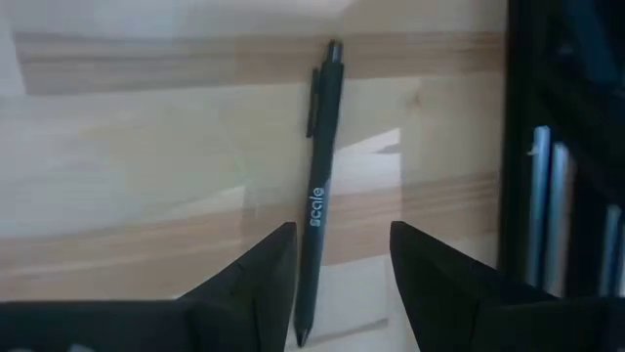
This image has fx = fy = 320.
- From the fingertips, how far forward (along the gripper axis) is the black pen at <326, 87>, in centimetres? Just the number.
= 4.9
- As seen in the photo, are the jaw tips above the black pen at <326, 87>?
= no
